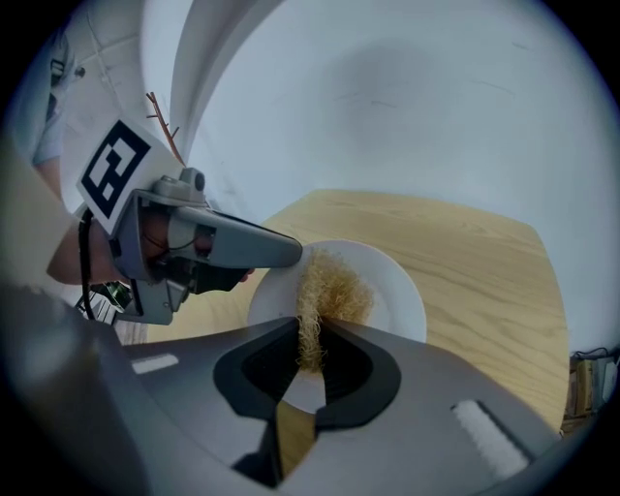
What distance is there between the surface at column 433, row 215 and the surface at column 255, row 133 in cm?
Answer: Roughly 60.3 cm in a straight line.
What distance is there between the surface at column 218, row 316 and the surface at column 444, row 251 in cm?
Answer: Roughly 33.4 cm in a straight line.
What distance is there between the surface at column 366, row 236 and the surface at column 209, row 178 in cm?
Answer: Roughly 147.2 cm in a straight line.
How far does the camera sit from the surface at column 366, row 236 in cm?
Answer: The camera is 22.8 cm from the surface at column 366, row 236.
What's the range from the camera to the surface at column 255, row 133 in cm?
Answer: Close to 44.1 cm.
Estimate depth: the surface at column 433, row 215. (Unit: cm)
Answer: It's 21.3 cm away.
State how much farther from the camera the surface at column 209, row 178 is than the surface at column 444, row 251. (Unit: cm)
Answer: 94.8 cm, approximately.
